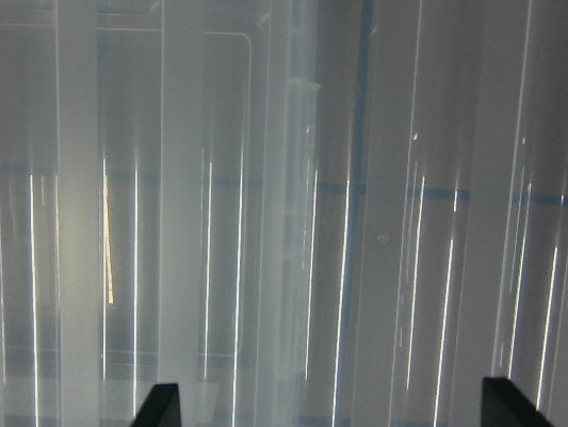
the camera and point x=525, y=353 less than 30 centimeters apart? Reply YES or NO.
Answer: NO
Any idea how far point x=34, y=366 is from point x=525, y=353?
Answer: 48.9 centimeters
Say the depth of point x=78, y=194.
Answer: 46.4 centimeters
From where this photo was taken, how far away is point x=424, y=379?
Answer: 49.8 centimeters
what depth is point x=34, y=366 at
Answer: 48.8 centimeters
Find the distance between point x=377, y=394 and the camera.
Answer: 50.0 centimeters
